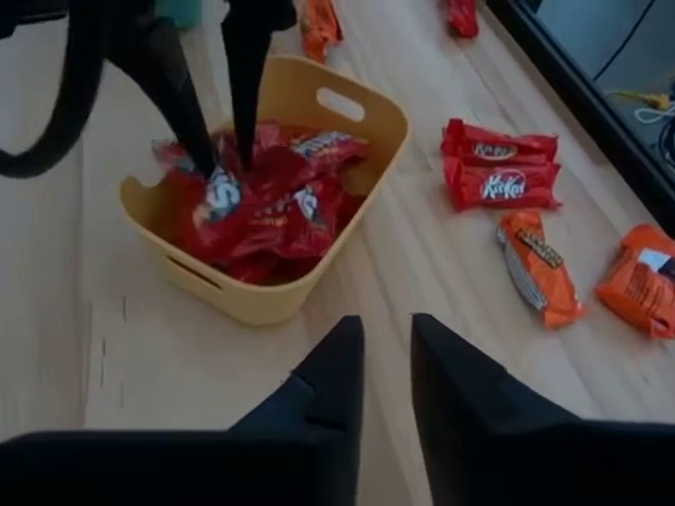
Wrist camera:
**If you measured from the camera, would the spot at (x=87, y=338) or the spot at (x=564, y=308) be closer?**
That would be the spot at (x=87, y=338).

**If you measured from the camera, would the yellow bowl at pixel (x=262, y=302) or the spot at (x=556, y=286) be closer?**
That would be the yellow bowl at pixel (x=262, y=302).

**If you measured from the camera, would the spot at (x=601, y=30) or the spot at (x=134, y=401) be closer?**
That would be the spot at (x=134, y=401).

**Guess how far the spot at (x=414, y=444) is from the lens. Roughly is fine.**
Its depth is about 222 mm.

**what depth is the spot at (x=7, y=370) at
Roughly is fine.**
211 mm or so.

